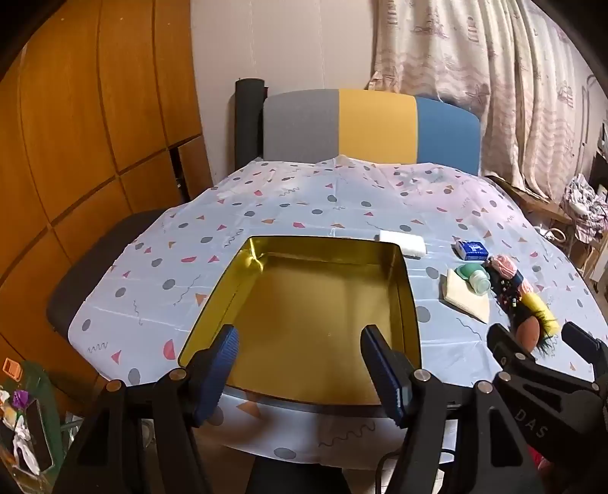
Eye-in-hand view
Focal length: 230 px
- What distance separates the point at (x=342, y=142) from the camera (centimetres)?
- 97.8 cm or so.
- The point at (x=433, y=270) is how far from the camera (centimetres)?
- That's 40.4 cm.
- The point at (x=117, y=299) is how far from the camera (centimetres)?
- The point at (x=117, y=299) sits about 39.4 cm away.
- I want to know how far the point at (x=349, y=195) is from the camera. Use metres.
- 0.690 m, roughly.
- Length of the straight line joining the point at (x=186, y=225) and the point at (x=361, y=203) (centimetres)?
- Close to 52.2 cm.
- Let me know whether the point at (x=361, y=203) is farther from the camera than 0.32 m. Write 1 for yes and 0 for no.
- 1
